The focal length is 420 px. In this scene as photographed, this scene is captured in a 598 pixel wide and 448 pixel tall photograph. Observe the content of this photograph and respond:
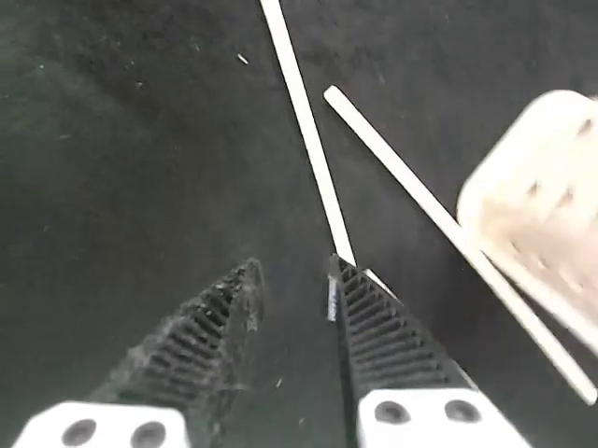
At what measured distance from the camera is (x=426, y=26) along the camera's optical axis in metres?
0.15

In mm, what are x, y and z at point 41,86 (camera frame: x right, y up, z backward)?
(-88, 46, -149)

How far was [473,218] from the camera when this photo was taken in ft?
0.58

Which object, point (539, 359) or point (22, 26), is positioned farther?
point (539, 359)

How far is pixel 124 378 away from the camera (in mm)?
86

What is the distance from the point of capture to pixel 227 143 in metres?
0.16

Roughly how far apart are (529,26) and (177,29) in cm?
13.0

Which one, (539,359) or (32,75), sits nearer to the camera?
(32,75)

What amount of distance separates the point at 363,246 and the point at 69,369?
0.13 meters

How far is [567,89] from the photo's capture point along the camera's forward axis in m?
0.17

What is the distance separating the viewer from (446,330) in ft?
0.63

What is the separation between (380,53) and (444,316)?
0.376ft

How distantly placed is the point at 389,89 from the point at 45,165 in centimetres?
13.0

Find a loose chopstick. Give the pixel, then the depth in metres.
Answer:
(308, 122), 0.161 metres

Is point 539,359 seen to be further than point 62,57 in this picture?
Yes

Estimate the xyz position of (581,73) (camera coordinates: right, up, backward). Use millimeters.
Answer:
(113, 57, -166)

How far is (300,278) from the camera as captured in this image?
0.580 feet

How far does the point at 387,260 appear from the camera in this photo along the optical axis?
178mm
